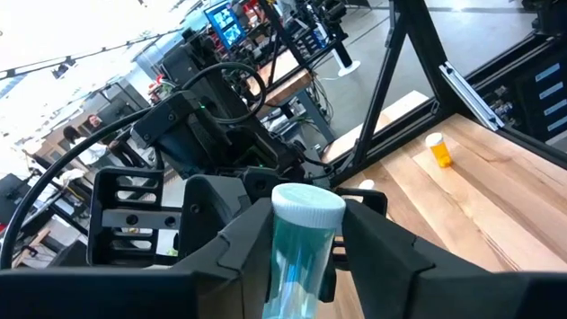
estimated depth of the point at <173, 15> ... 485.8 centimetres
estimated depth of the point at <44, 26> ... 423.3 centimetres
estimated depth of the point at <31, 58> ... 430.3 centimetres
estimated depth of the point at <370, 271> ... 8.0 centimetres
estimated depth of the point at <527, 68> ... 54.1 centimetres
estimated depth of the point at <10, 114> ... 447.2 centimetres
